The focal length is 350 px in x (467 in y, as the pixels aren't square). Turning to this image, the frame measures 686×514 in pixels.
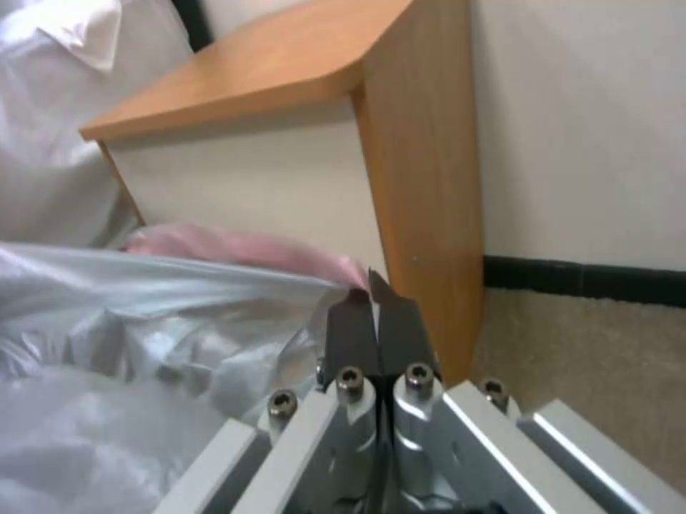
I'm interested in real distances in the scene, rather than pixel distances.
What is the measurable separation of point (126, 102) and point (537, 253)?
65.2 cm

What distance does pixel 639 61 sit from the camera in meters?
0.418

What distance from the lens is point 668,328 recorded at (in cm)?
51.4

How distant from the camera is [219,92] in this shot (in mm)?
294

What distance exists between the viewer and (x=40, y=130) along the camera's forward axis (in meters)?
0.437

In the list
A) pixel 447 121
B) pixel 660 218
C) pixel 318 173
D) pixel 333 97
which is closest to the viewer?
pixel 333 97

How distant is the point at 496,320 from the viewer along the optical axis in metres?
0.621

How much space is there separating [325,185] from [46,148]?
39.6cm

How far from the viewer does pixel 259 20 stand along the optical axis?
583 millimetres

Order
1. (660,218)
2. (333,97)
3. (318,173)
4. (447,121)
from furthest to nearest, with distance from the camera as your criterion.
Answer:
(660,218)
(447,121)
(318,173)
(333,97)

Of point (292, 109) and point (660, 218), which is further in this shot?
point (660, 218)

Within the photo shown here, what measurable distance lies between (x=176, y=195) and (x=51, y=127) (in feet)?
0.655

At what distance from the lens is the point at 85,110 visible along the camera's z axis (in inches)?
18.79

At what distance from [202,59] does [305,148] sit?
0.953ft

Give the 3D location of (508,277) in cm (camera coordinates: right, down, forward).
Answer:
(30.7, 2.7, 64.6)

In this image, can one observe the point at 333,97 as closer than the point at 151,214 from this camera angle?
Yes

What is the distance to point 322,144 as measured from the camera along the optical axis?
10.82 inches

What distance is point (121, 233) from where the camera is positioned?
0.512 m

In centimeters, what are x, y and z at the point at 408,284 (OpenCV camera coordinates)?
(6.1, 1.9, 32.6)

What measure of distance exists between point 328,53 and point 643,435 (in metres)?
0.526

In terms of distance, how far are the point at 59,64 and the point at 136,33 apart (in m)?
0.116

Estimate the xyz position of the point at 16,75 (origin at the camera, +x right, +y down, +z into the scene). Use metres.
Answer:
(-0.402, -0.169, 0.425)
